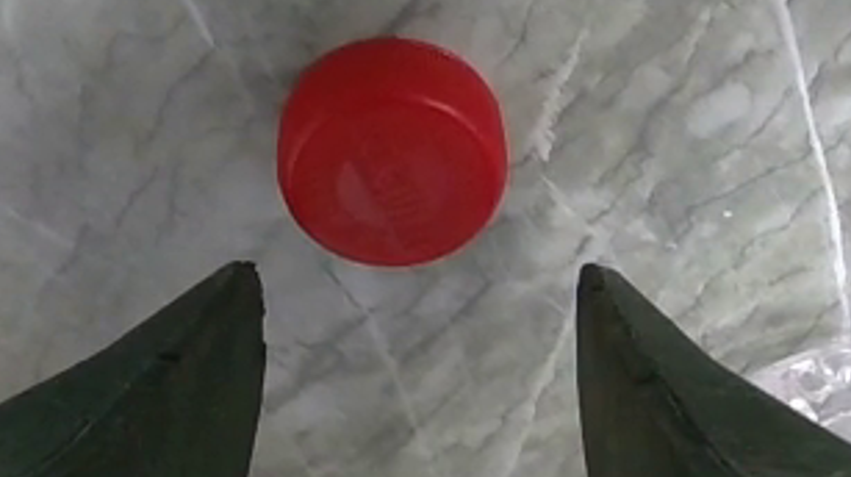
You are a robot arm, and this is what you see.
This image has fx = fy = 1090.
What would you say the width of the red plastic cap is?
approx. 0.030 meters

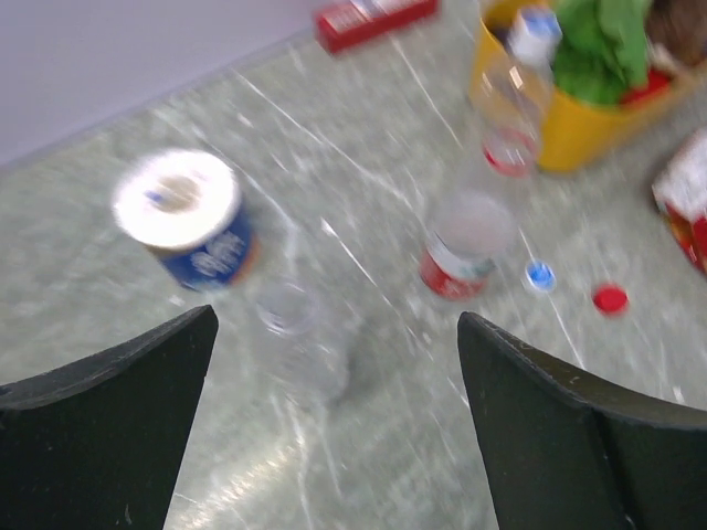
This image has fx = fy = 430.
What would you say the width of the red cap at pixel <610, 298> is?
approx. 0.034 meters

